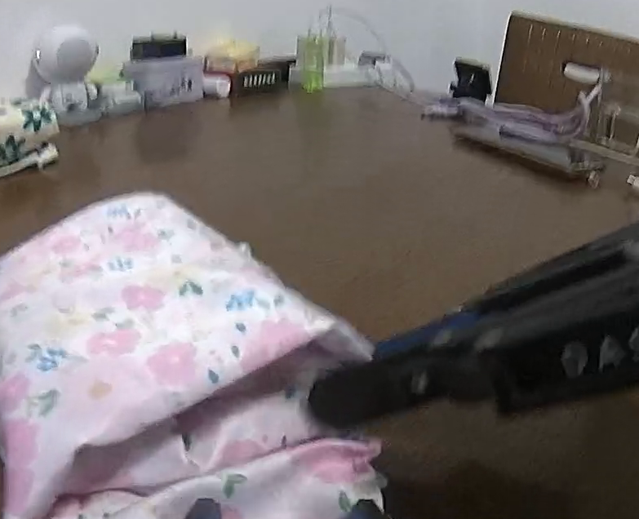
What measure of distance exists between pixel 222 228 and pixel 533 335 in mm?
288

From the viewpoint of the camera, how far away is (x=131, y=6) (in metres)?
0.818

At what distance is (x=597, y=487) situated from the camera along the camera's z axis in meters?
0.195

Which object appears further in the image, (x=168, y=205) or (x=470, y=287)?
(x=470, y=287)

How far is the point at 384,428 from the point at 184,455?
0.089 metres

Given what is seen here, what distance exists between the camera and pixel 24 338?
178 millimetres

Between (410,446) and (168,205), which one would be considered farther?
(168,205)

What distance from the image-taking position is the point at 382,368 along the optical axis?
6.34 inches

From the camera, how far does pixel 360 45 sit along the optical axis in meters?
1.093

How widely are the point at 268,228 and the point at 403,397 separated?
0.817ft

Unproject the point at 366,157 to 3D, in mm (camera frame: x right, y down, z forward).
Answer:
(45, -99, 578)

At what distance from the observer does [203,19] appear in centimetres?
92.6

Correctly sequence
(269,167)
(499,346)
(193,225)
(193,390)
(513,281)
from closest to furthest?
(499,346) < (193,390) < (513,281) < (193,225) < (269,167)

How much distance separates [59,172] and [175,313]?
40.0 cm

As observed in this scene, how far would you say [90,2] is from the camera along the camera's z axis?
2.510 ft

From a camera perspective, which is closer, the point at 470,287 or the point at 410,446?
the point at 410,446

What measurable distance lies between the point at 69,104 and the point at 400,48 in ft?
2.835

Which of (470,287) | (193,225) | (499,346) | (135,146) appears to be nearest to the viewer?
(499,346)

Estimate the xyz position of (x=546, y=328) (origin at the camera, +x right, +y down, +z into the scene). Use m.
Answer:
(0.049, 0.014, 0.125)

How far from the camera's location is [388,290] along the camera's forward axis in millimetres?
323

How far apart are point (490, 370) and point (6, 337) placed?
152 millimetres

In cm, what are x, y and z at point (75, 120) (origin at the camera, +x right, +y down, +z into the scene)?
(-30.6, -18.8, 72.5)

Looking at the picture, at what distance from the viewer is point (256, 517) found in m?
0.156
